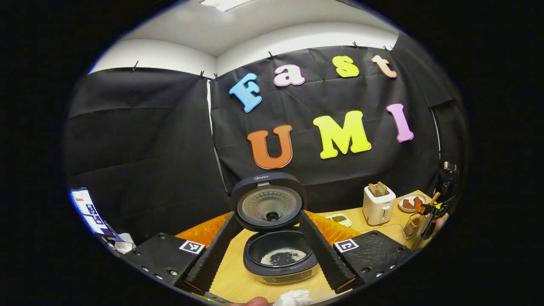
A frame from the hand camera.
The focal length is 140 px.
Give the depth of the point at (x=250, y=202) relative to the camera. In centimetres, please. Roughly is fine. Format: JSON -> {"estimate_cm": 36}
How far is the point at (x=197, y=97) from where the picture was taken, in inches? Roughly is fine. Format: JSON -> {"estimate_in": 34}
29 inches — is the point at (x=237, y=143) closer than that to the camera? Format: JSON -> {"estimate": false}
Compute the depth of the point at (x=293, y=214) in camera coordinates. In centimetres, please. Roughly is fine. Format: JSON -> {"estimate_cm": 38}
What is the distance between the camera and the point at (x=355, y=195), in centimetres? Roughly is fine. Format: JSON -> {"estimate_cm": 67}
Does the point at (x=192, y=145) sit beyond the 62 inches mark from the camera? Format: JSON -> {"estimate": false}
